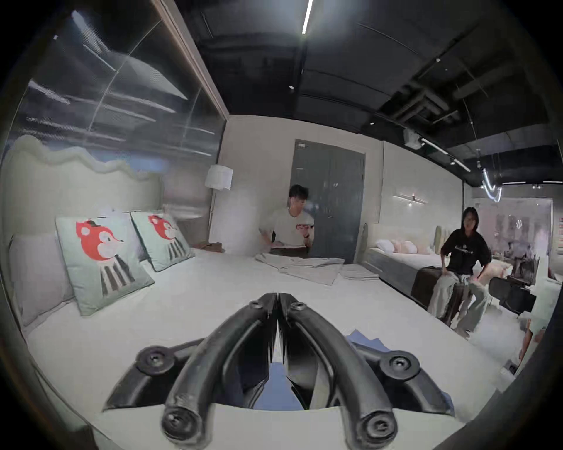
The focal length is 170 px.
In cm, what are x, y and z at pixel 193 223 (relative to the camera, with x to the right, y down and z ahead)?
(-127.8, -1.5, 220.1)

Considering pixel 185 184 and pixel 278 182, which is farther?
pixel 278 182

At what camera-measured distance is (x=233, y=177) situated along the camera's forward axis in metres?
2.836

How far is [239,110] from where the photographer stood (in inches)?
109.52

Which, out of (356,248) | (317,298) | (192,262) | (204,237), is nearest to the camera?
(317,298)

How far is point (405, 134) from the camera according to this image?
2.868 m

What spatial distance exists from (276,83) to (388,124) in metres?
2.701

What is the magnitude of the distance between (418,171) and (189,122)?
4623 millimetres

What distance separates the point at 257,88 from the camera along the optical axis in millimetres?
2743

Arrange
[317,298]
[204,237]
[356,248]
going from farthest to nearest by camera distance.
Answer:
[356,248] > [204,237] > [317,298]

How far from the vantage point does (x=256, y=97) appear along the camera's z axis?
9.072ft

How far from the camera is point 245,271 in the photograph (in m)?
1.023

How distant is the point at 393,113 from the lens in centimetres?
253.8

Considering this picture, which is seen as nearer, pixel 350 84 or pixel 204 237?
pixel 350 84

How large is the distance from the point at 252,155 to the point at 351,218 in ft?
7.171

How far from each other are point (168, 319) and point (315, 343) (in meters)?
0.615

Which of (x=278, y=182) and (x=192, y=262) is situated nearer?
(x=192, y=262)

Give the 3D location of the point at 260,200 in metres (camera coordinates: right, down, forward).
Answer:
(-0.377, -0.430, 2.890)

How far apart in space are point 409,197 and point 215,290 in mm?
4031

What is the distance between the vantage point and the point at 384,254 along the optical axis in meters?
2.342

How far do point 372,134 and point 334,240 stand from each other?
97.16 inches

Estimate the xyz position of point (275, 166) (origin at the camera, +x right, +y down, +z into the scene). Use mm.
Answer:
(-112, -1050, 2874)

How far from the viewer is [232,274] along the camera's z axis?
95.8 cm
